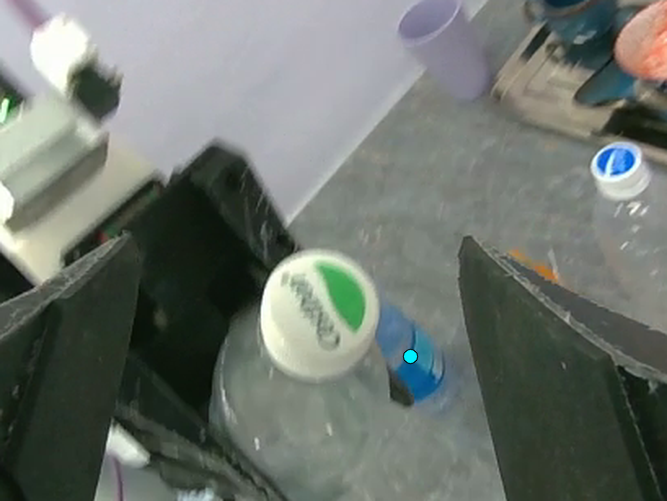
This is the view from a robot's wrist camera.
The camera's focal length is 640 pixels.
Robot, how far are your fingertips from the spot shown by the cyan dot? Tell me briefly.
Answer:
Approximately 42.5 cm.
